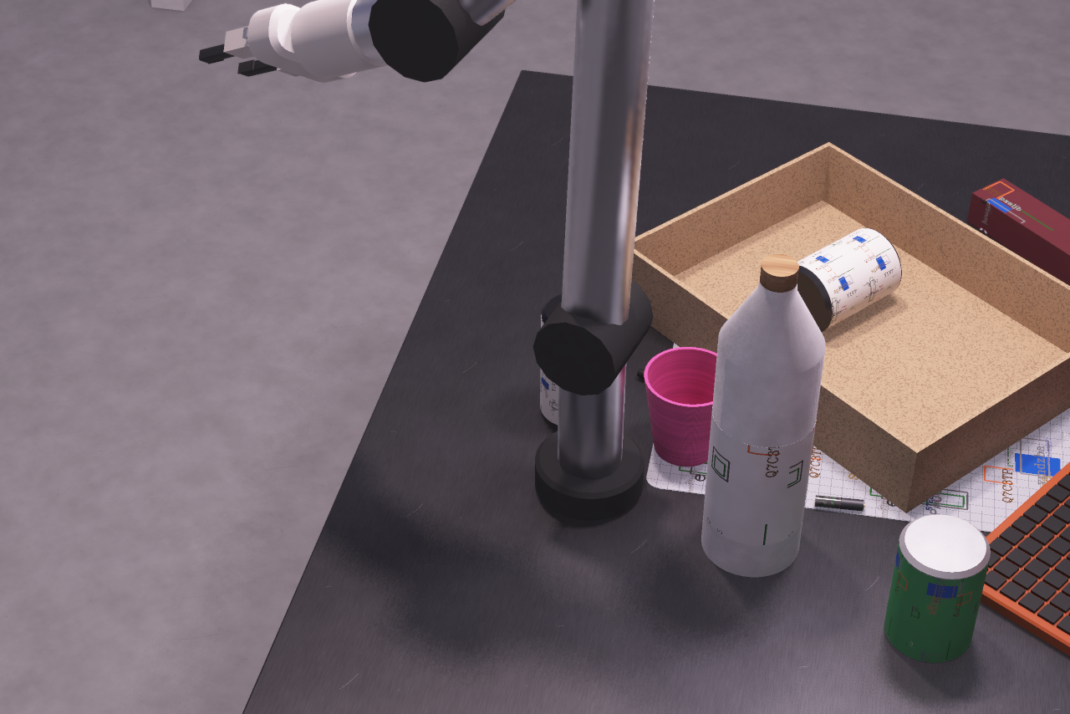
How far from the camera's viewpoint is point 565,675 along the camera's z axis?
1.595 m

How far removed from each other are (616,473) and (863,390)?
0.292 meters

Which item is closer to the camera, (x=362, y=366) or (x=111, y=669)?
(x=111, y=669)

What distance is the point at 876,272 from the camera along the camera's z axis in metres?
1.924

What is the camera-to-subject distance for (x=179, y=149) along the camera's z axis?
144.08 inches

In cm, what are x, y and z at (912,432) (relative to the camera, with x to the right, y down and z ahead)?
(36.1, 7.2, 182.4)

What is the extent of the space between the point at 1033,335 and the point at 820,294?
0.759ft

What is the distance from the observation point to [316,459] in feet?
9.811

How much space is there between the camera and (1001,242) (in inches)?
81.30

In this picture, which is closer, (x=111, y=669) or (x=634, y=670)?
(x=634, y=670)

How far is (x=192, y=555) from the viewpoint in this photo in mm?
2828

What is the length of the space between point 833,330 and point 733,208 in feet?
0.582

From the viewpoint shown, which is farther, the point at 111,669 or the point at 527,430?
the point at 111,669

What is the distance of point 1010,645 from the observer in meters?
1.623

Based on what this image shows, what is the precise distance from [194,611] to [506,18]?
5.739 ft

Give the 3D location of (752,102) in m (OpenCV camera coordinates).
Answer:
(0.261, -0.305, 2.283)

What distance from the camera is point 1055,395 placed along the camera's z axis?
1.822 m

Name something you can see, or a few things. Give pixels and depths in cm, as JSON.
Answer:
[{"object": "battery", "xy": [839, 502], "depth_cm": 174.1}]
